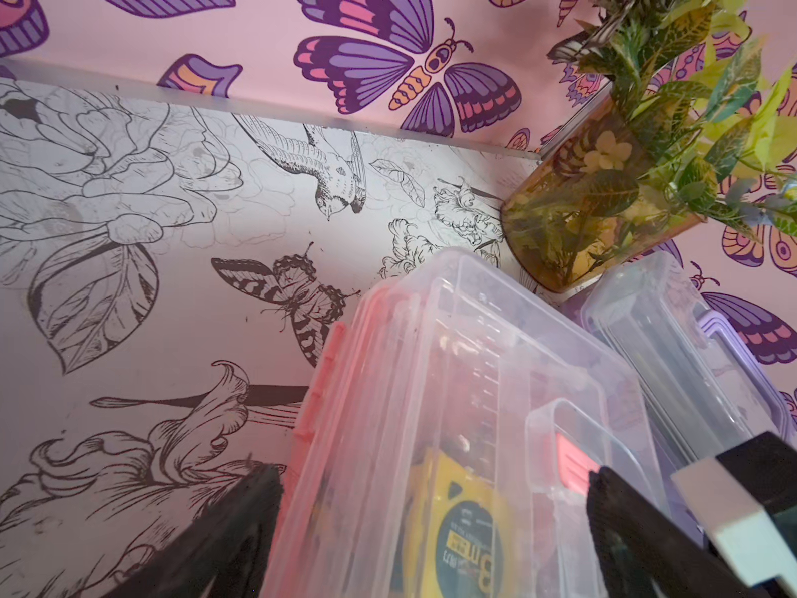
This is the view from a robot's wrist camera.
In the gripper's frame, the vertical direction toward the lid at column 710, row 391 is down.
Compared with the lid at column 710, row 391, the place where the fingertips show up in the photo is lower.
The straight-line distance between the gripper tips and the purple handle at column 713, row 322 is 34.3 centimeters.
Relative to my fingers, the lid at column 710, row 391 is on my right.
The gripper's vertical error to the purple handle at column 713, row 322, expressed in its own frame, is 7.7 centimeters down.
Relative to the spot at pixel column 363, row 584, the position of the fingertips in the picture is higher.
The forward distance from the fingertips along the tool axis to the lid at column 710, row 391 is 14.7 centimeters.
